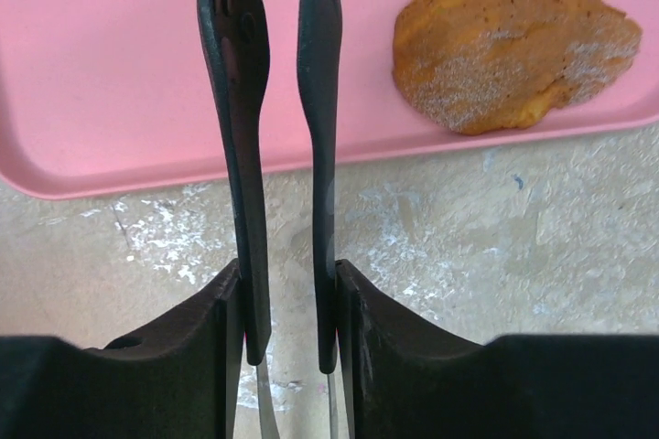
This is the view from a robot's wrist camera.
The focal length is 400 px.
Q: Which sideways move, left or right, gets the gripper away from the brown pastry?
A: left
Q: What's the sideways direction that gets the gripper in line with the pink tray located at column 83, row 70?
A: left
